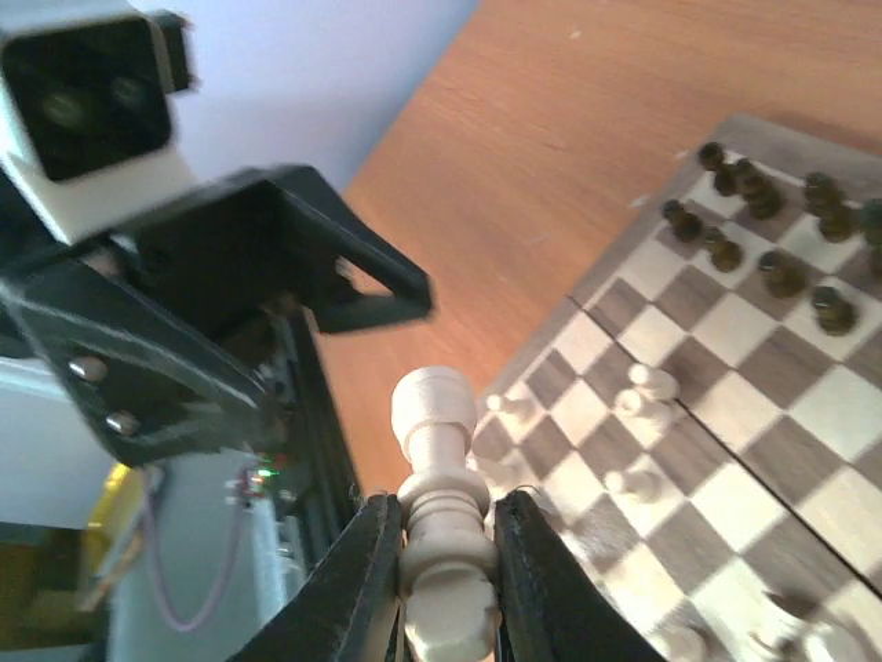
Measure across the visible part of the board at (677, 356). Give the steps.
Actual size ≈ 24.3 cm
Endpoints: (677, 173), (677, 624)
Apparent size = 624 - 173 = 451 px
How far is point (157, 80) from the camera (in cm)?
16.0
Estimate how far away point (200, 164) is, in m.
0.700
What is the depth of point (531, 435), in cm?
33.3
